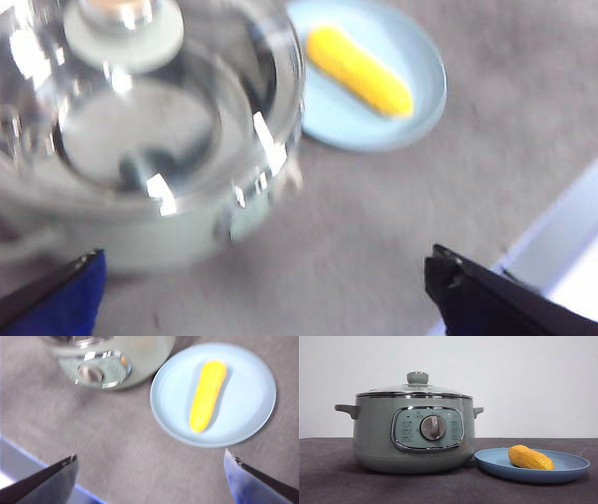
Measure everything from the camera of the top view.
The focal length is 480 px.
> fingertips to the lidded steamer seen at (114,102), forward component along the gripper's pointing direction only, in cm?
30.4
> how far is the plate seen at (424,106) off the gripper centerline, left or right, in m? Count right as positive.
+0.158
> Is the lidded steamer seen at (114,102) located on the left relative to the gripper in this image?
Yes.
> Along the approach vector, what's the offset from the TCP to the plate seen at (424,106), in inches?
14.8
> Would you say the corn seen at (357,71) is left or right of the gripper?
right
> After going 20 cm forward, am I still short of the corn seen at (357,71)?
Yes.
